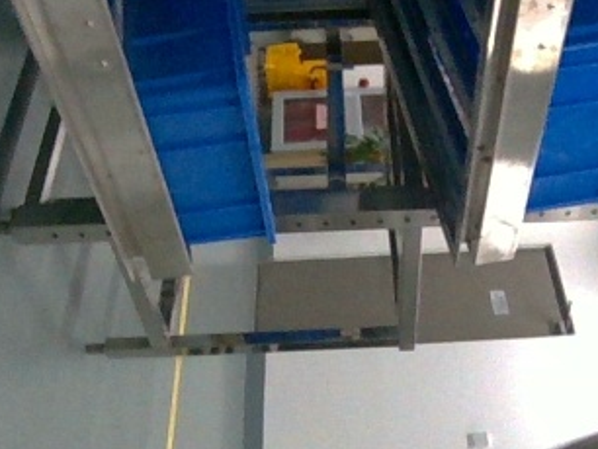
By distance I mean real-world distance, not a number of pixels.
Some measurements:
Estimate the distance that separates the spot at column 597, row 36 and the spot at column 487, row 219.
342 millimeters

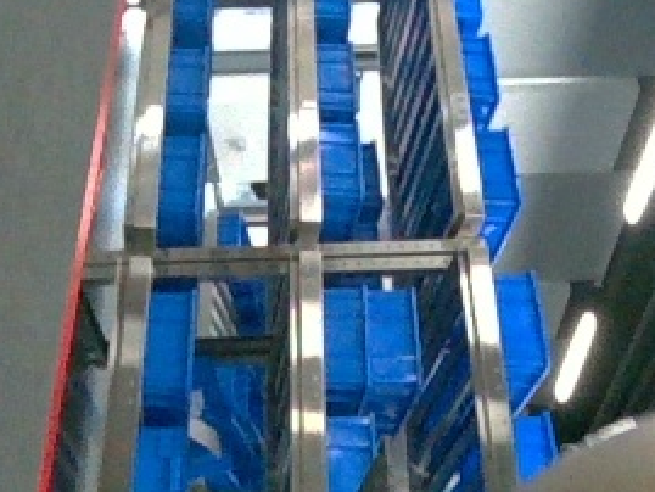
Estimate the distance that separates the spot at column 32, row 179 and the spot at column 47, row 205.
30 millimeters

